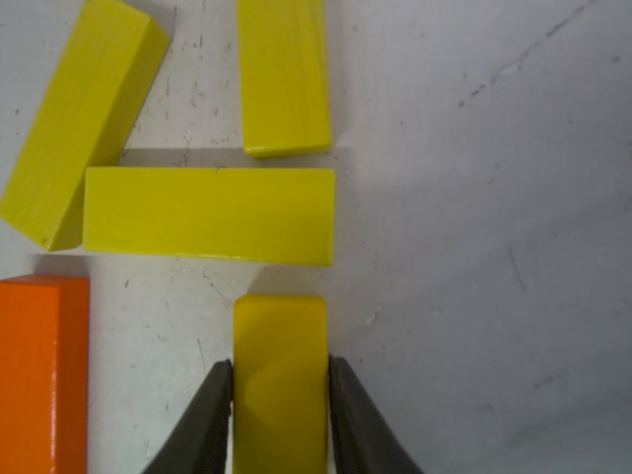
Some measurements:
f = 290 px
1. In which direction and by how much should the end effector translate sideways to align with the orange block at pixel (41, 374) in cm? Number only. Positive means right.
-8.9
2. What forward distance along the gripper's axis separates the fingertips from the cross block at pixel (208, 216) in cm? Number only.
2.4
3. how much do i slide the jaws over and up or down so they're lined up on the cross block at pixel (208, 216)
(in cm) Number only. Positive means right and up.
[-2.4, +4.4]
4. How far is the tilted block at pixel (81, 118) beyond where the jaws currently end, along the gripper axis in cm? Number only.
4.7
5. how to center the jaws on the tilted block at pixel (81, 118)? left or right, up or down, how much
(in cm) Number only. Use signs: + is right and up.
[-7.4, +7.0]
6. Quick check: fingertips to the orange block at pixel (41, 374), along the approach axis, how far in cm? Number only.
0.7
